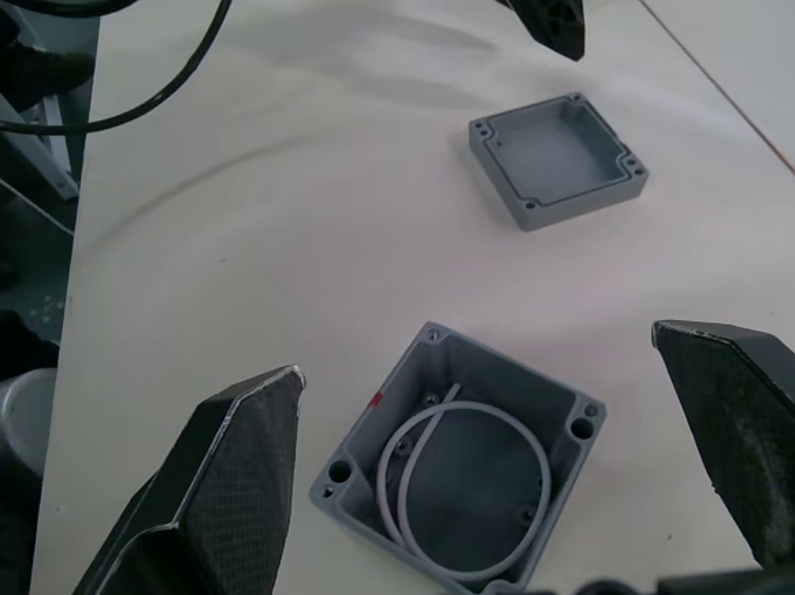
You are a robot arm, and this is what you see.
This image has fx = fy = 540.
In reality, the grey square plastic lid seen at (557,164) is 7.8 cm wide.
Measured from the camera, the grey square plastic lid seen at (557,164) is 30.2 cm away.
